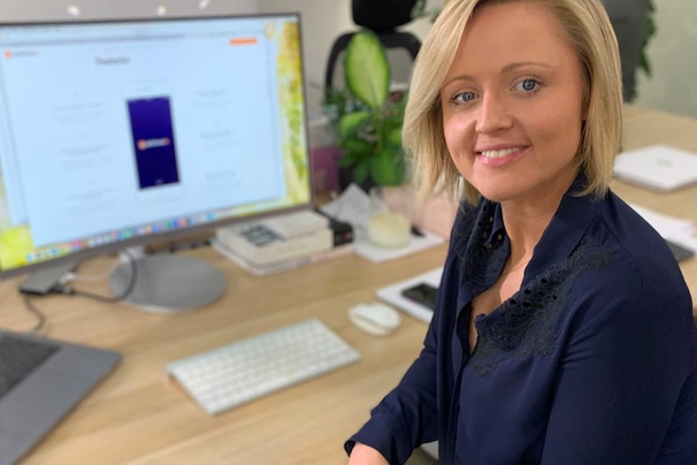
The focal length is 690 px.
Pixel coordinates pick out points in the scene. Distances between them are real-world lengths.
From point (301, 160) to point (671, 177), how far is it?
44.7 inches

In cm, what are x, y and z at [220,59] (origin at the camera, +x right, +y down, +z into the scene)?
(-23, -31, 123)

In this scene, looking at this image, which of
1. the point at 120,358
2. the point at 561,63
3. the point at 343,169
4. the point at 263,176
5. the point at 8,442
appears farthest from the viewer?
the point at 343,169

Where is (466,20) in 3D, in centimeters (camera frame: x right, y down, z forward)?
(11, -21, 69)

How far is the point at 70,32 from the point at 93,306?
1.56ft

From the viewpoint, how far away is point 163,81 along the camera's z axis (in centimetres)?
118

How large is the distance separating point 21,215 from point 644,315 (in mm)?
907

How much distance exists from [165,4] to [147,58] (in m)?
0.35

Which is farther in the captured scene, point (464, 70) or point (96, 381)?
point (96, 381)

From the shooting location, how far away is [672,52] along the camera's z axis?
460 cm

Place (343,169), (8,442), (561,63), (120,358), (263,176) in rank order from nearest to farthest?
(561,63) < (8,442) < (120,358) < (263,176) < (343,169)

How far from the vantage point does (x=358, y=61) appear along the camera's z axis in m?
1.45

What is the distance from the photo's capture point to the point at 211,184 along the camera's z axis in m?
1.26

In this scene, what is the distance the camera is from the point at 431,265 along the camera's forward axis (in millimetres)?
1434

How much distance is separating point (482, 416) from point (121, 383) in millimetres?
543

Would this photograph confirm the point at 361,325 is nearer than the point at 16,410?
No

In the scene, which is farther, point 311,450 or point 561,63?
point 311,450

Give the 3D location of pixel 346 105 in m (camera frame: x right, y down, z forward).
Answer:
(-0.01, -0.28, 1.54)

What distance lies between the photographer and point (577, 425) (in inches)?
27.4

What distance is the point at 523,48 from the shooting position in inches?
27.1

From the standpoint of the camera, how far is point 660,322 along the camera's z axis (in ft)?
2.24

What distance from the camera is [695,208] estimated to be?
1793 mm

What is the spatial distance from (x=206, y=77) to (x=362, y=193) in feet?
1.73
